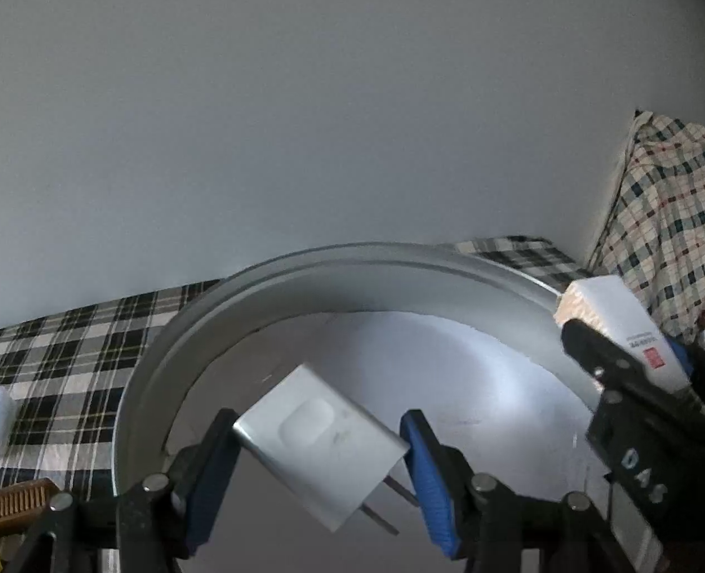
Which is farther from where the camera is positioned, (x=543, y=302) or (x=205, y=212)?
(x=205, y=212)

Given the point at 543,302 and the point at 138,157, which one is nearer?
the point at 543,302

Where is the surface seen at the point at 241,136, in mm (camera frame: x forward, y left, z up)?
(274, 96, 138)

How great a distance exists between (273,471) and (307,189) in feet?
0.919

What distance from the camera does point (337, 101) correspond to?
28.8 cm

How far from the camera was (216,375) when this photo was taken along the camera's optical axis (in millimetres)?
190

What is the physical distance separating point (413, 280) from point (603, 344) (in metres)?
0.164

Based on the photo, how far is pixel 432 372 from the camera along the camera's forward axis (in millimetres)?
219

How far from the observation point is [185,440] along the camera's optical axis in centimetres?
15.0

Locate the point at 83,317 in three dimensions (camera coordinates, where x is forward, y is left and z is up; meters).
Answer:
(0.262, 0.267, -0.022)

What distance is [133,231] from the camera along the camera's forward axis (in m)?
0.273

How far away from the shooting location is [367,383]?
208 millimetres

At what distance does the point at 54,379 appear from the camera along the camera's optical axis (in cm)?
18.8

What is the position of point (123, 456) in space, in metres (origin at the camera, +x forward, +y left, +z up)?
(0.094, 0.085, -0.061)

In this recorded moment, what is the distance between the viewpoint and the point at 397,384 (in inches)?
8.17

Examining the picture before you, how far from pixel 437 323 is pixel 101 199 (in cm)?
32.0

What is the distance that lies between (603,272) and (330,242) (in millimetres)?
538

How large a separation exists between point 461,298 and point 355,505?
0.681 feet

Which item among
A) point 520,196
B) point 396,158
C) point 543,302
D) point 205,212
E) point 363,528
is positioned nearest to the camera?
point 363,528

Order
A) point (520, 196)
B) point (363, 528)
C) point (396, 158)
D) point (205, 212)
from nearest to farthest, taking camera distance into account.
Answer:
point (363, 528) → point (205, 212) → point (396, 158) → point (520, 196)

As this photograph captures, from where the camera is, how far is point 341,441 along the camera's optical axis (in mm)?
94

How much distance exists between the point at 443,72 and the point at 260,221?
25.2 centimetres

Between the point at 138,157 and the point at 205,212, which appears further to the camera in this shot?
the point at 205,212
